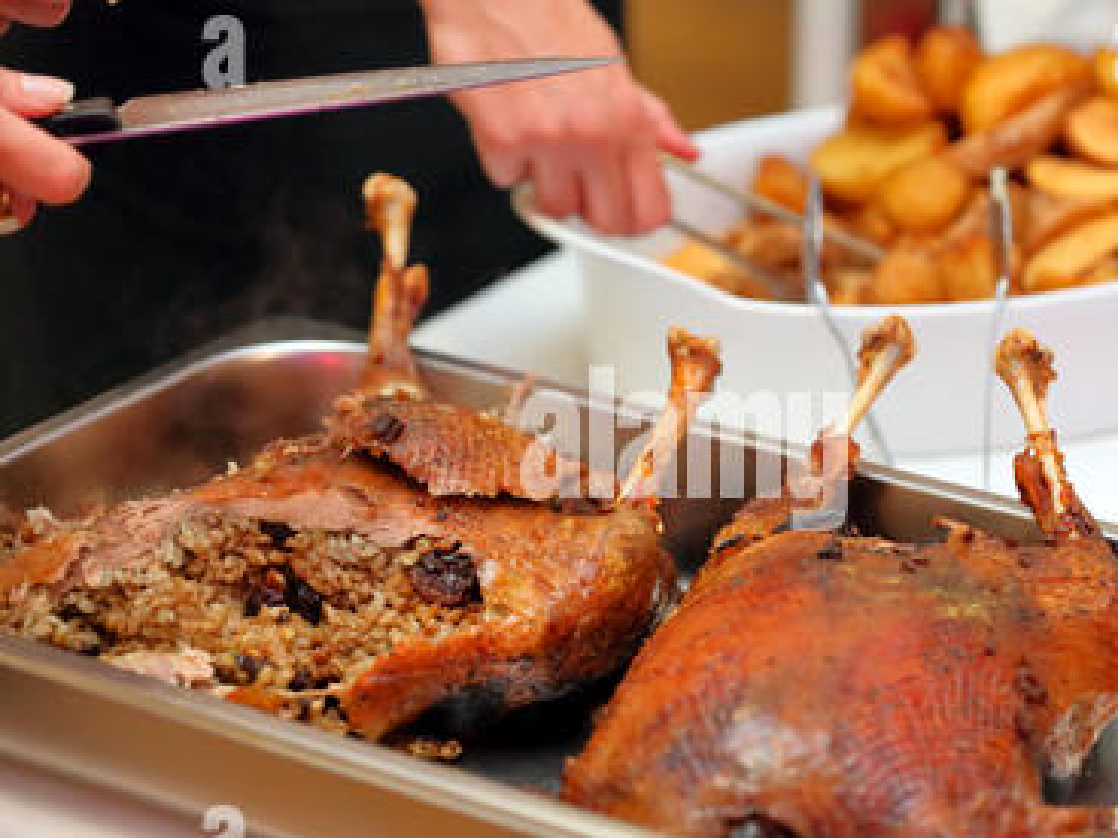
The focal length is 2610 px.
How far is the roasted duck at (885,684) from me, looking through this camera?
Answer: 80.7 cm.
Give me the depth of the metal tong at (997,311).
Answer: 107.5 cm, roughly.
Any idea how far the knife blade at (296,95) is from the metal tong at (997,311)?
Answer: It comes to 31.3 cm.
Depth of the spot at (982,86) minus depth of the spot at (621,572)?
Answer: 33.3 cm more distance.
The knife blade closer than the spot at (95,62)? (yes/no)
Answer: yes
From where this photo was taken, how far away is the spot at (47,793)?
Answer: About 86.8 cm.
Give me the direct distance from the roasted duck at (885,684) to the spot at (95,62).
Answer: About 57.6 cm apart.
